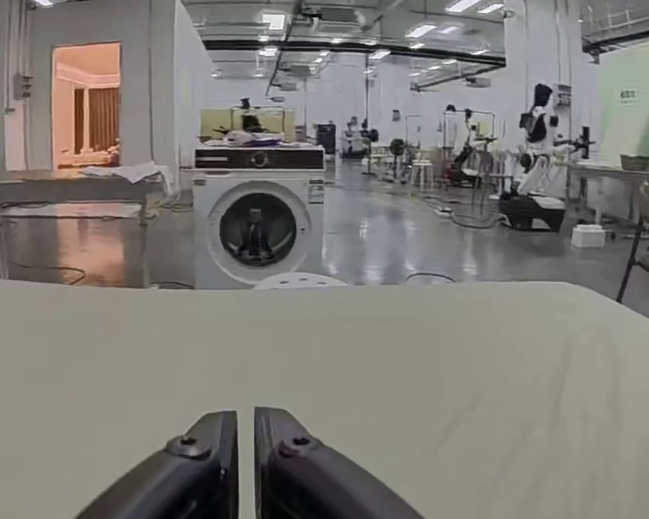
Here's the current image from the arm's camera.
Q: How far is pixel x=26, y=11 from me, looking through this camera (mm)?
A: 5303
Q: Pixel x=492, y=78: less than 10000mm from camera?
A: yes
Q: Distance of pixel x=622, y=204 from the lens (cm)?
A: 514
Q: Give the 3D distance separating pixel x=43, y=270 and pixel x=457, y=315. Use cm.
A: 294
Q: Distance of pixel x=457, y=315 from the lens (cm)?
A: 88
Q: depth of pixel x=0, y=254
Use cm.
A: 199
